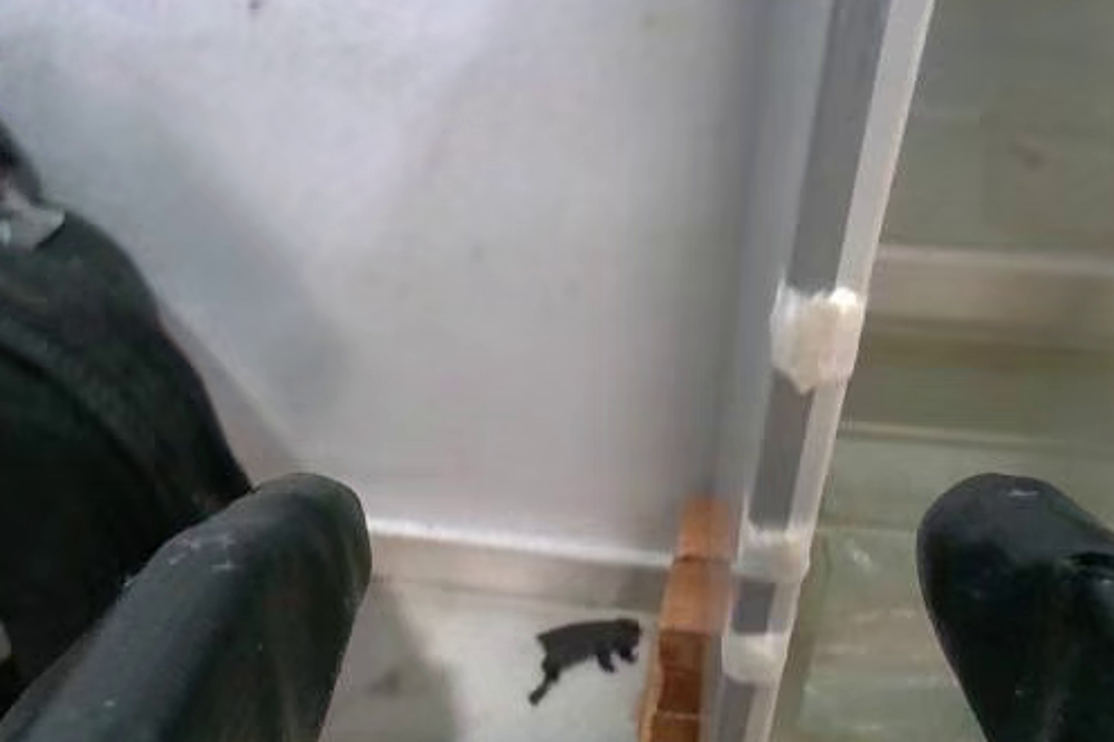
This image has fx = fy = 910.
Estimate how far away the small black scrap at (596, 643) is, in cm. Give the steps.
True size: about 12.9 cm
Endpoints: (540, 667), (639, 625)
Size in the image = sqrt((639 - 540)^2 + (667 - 625)^2) = 108 px
Distance = focal length * true size / size in the image = 910 * 12.9 / 108 = 108.7 cm
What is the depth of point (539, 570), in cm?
108.5
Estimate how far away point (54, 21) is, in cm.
80.6
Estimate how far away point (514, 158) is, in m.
0.81
